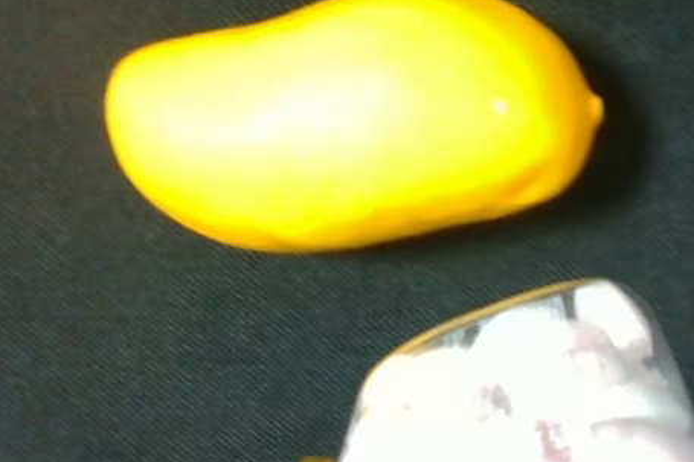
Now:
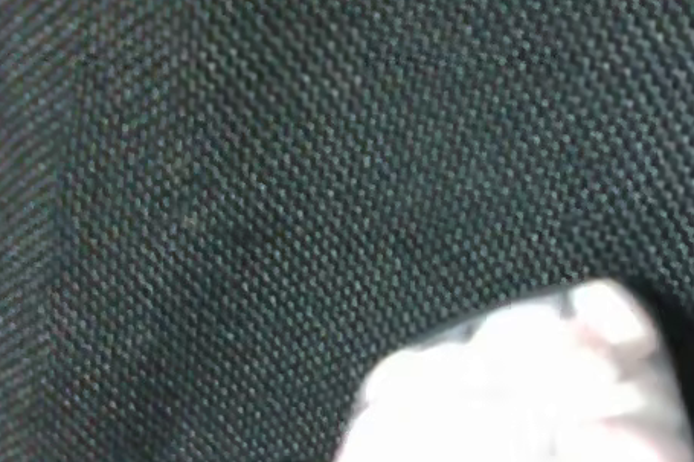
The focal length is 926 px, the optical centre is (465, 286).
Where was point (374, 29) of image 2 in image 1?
out of view
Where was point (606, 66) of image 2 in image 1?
out of view
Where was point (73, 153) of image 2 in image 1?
out of view
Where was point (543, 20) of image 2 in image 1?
out of view
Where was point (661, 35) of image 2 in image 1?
out of view
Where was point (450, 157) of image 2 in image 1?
out of view
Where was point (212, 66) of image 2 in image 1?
out of view
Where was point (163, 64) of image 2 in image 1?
out of view
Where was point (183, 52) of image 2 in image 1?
out of view
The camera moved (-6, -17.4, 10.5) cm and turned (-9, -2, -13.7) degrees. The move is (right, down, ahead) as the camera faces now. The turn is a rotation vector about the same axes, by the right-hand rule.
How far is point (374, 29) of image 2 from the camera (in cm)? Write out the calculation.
Match in image 1: out of view, so can't triangulate
Estimated depth ≈ 12.5 cm
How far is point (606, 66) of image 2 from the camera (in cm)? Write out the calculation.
Match in image 1: out of view, so can't triangulate
Estimated depth ≈ 12.1 cm
